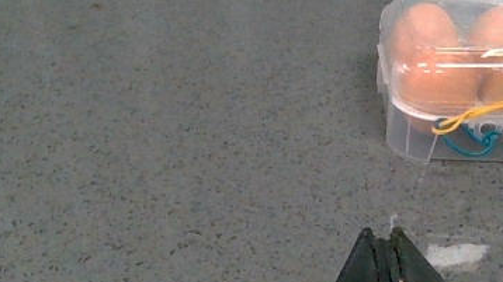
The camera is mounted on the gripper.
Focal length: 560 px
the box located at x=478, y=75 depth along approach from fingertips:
18.9 cm
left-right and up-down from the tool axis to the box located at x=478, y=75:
Right 7.2 cm / down 5.0 cm
